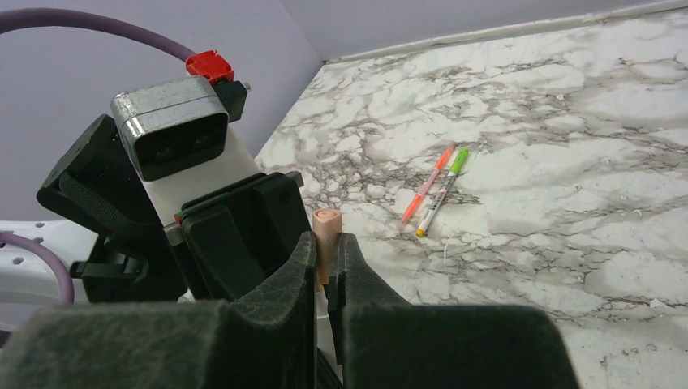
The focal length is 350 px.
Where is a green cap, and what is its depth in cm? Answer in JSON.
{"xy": [454, 169], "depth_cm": 47.7}
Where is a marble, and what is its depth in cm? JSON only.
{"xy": [557, 232], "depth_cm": 36.5}
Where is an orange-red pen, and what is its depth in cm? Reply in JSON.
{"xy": [416, 200], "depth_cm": 48.5}
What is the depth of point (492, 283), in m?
0.371
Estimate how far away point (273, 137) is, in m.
0.828
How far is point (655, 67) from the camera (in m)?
0.415
